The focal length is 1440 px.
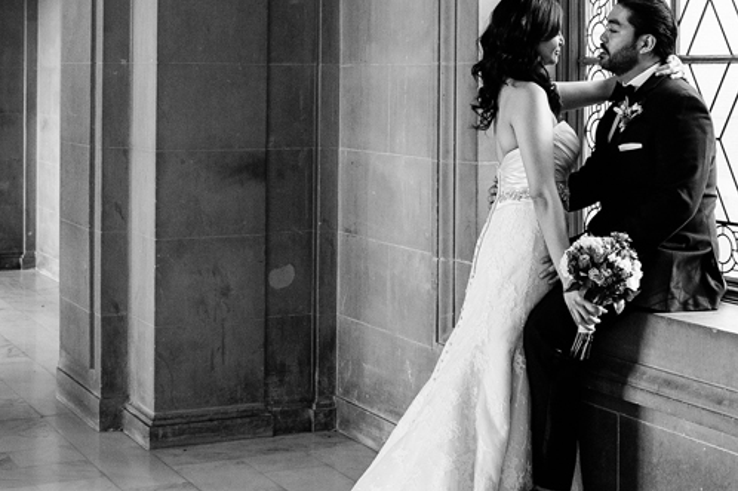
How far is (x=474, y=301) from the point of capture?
5431mm

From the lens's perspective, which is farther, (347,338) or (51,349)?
(51,349)

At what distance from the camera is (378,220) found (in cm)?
732

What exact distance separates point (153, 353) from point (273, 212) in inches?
38.5

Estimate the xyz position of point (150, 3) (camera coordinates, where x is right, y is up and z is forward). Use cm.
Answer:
(-113, 125, 745)

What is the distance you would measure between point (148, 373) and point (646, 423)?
10.4ft

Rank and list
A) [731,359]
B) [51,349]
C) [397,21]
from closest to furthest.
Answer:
[731,359] → [397,21] → [51,349]

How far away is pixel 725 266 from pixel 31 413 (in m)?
4.41

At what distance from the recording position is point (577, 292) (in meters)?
5.04

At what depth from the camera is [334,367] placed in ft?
25.8

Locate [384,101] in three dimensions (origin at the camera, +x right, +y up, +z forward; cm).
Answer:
(8, 72, 723)

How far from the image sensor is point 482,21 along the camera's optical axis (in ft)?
20.8

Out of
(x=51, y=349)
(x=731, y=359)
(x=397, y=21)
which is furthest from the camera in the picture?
(x=51, y=349)

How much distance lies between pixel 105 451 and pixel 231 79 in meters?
2.02

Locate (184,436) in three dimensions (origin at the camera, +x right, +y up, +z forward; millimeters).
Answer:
(-959, -995, 7560)

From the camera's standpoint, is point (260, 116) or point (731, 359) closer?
point (731, 359)

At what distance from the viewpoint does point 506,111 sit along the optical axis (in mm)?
5310

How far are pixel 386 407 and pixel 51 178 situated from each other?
7984mm

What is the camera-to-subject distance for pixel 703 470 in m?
4.98

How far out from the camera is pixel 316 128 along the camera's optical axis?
25.6 ft

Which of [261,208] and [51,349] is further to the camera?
[51,349]

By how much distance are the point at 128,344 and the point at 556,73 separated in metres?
2.93

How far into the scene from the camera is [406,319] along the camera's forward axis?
7.08 metres
